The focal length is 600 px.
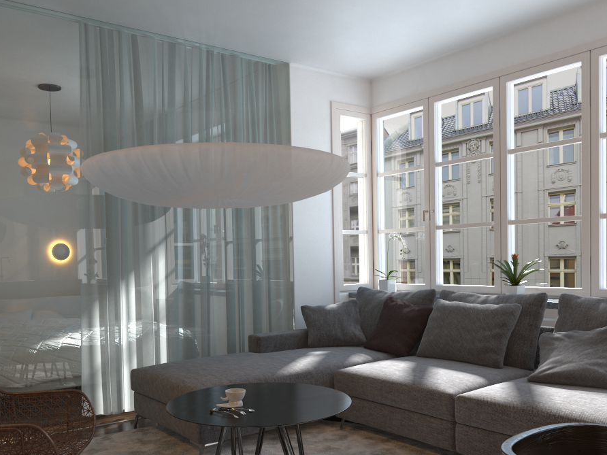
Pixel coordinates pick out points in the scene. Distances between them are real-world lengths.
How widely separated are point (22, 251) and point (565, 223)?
202 feet

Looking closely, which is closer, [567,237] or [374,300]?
[374,300]

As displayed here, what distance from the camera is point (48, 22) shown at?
4030 millimetres

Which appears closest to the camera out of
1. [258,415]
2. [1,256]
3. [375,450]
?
[258,415]

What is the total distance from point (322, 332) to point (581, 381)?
202cm

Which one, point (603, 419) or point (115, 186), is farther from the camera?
point (115, 186)

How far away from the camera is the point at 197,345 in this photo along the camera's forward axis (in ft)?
14.9

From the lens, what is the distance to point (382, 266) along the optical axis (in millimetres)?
42484

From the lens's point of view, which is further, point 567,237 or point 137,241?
point 567,237

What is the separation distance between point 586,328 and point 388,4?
2.39m

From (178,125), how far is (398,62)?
2.00 meters

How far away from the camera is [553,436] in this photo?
153 cm

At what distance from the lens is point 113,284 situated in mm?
4170

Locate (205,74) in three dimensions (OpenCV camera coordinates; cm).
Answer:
(-76, -117, 473)

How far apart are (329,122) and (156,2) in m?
1.97

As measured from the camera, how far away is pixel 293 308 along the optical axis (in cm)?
512

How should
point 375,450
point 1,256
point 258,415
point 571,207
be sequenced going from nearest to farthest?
1. point 258,415
2. point 375,450
3. point 1,256
4. point 571,207

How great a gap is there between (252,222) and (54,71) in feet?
5.90

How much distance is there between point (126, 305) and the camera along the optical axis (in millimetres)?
4211

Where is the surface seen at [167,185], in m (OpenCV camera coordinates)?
(-0.65, -0.20, 2.88)

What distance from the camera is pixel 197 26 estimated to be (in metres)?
4.39

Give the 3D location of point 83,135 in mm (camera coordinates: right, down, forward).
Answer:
(-1491, -623, 4116)

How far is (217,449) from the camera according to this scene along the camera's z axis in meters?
2.63
